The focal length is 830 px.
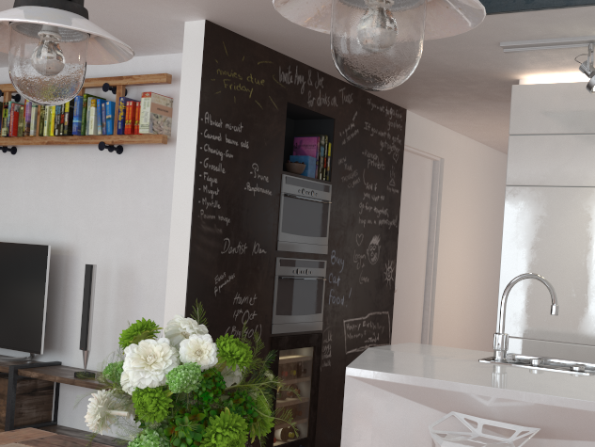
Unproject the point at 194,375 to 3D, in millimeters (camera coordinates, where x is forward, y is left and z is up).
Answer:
(1521, 187, -277)

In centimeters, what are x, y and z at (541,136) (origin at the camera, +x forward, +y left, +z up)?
(493, -146, 52)

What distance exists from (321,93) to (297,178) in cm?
62

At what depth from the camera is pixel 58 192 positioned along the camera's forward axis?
225 inches

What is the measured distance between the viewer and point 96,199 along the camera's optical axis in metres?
5.53

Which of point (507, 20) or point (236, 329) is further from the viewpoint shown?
point (236, 329)

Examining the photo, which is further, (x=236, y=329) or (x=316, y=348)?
(x=316, y=348)

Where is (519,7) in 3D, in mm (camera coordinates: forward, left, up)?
(3803, -1018, 987)

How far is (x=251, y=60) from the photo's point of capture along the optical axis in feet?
15.6

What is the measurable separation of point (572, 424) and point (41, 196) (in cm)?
407

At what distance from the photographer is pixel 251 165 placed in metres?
4.80

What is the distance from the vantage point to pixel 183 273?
4387mm

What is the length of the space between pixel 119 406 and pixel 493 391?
179 cm

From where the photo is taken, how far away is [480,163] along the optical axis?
7.92 m

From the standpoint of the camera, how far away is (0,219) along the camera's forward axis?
602cm

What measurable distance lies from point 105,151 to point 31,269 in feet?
2.96

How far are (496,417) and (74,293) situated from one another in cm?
335

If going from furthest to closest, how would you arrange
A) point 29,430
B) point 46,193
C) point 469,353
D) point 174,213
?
point 46,193
point 174,213
point 469,353
point 29,430

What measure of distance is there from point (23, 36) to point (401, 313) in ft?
17.3

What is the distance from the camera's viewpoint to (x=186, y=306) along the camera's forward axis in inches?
172

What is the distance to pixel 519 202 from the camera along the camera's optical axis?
4981 millimetres

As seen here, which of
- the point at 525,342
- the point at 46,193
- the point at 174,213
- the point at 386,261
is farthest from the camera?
the point at 386,261

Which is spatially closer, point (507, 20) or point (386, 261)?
point (507, 20)
